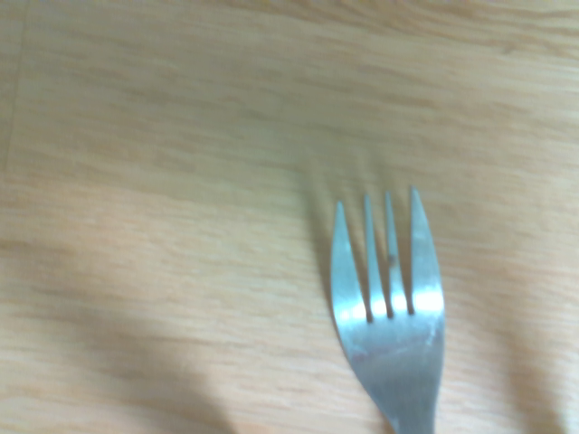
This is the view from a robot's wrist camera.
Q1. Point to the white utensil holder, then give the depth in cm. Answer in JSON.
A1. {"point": null, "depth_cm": null}

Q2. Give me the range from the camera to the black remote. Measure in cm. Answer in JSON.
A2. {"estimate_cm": null}

